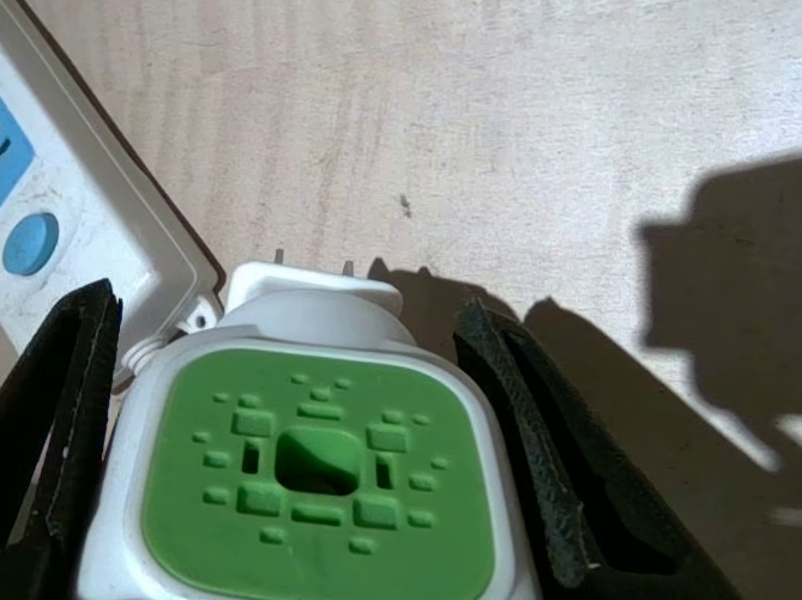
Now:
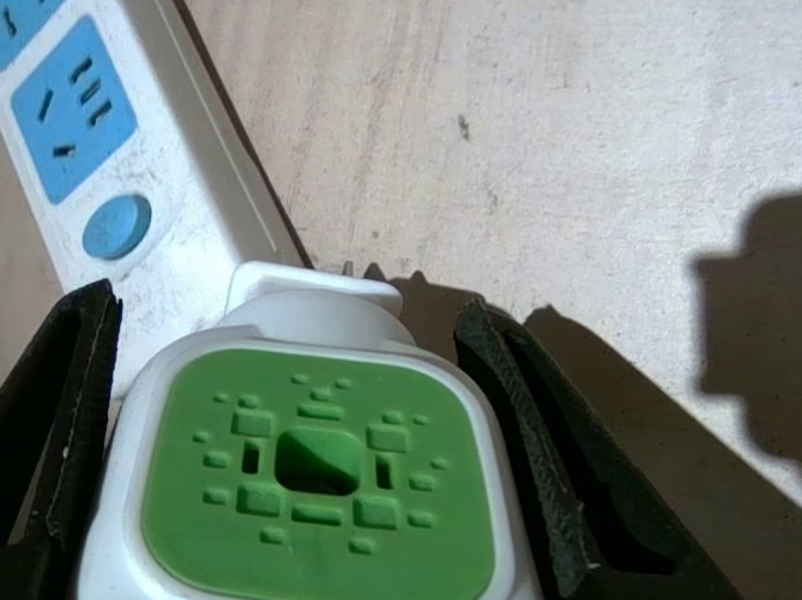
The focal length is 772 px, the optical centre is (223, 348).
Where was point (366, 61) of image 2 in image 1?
[313, 144]
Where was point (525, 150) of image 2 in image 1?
[461, 227]
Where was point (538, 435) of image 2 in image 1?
on the gripper
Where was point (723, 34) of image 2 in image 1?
[624, 128]
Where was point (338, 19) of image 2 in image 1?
[286, 105]
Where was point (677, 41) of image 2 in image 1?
[587, 133]
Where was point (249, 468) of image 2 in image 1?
on the gripper
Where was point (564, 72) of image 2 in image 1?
[490, 158]
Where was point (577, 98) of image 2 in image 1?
[503, 182]
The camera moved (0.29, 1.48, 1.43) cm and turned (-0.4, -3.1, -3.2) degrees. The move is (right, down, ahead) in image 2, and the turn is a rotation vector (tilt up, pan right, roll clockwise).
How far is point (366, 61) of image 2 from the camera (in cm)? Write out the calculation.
In image 1: (313, 144)
Lens distortion: small
With the camera's turn undone = (313, 144) rotated by (0.4, 3.1, 3.2) degrees = (367, 143)
Disparity in y = 143 - 61 = 82 px
Pixels from centre = 143 - 348 = -205 px
Depth = (focal length * move down - pixels from centre * move ahead) / disparity = (772 * 1.48 - (-205) * 1.43) / 82 = (1142.56 - (-293.15)) / 82 = 1435.71 / 82 = 17.5 cm
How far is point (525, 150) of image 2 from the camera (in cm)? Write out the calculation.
In image 1: (461, 227)
Lens distortion: small
With the camera's turn undone = (461, 227) rotated by (0.4, 3.1, 3.2) degrees = (515, 234)
Disparity in y = 234 - 150 = 84 px
Pixels from centre = 234 - 348 = -114 px
Depth = (focal length * move down - pixels from centre * move ahead) / disparity = (772 * 1.48 - (-114) * 1.43) / 84 = (1142.56 - (-163.02)) / 84 = 1305.58 / 84 = 15.5 cm
